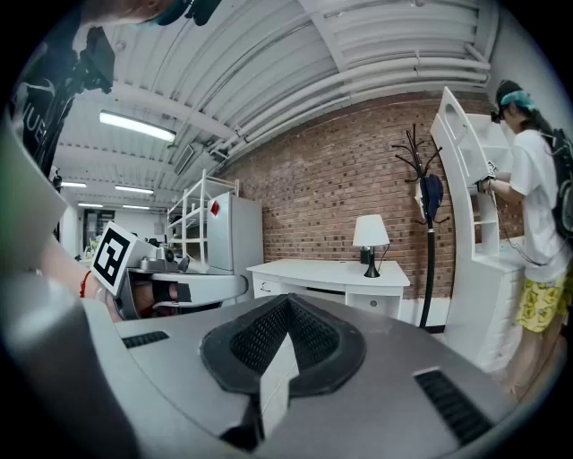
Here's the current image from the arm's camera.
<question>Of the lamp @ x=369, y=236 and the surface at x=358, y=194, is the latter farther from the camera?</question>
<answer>Yes</answer>
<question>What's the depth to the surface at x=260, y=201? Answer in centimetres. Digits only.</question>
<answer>196.8</answer>
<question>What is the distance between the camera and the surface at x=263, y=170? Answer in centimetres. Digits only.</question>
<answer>197.2</answer>
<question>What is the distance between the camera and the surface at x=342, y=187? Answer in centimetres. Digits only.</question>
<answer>131.7</answer>
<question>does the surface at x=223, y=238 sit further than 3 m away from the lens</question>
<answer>No</answer>
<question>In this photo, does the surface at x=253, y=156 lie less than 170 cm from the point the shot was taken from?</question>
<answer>No</answer>
